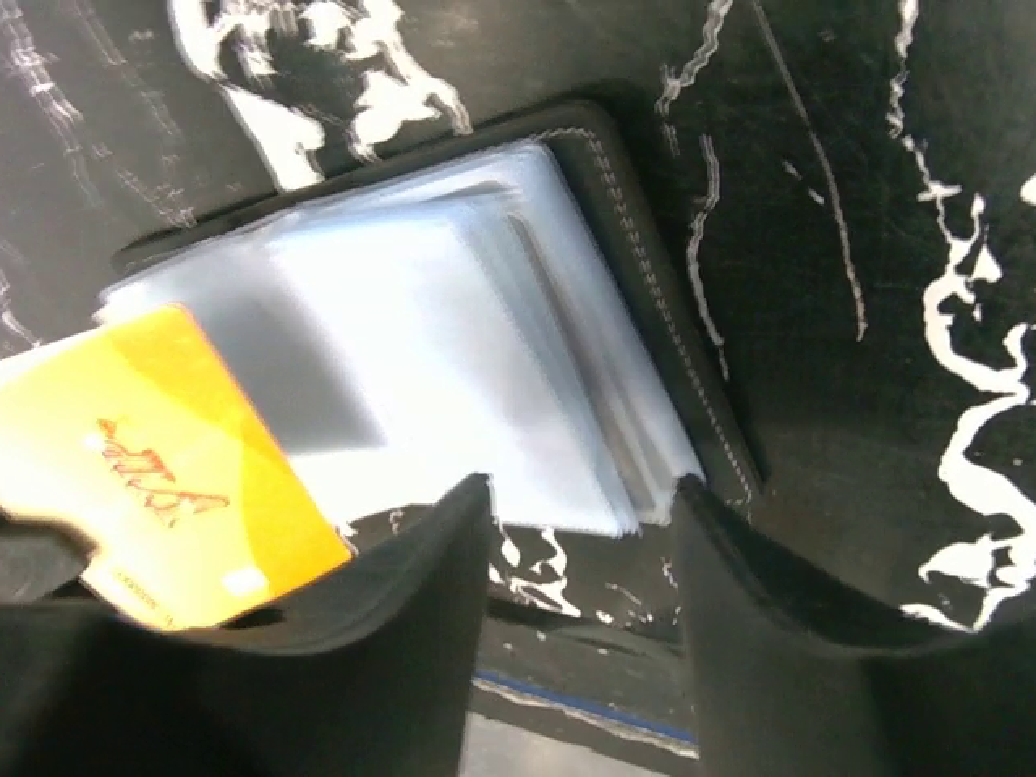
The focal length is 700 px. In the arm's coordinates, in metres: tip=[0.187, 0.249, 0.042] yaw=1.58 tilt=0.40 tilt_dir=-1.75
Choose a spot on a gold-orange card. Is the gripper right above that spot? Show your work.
Gold-orange card: pixel (104, 433)
Going straight down, the gripper lands at: (602, 441)
Error right in the image ≈ -0.096 m
Error up in the image ≈ 0.009 m
Image right, in the arm's axes = (cos(yaw), sin(yaw)) = (cos(1.58), sin(1.58)) = (-0.009, 1.000)
Image up, in the arm's axes = (-sin(yaw), cos(yaw)) = (-1.000, -0.009)
Move = error right · image right + error up · image up = -0.096 · (-0.009, 1.000) + 0.009 · (-1.000, -0.009) = (-0.008, -0.096) m
Target = tip + move = (0.187, 0.249) + (-0.008, -0.096) = (0.179, 0.153) m
Distance to move = √((-0.008)² + (-0.096)²) = 0.096 m
Lined up (within 0.02 m)? 0.096 ≥ 0.02, so no
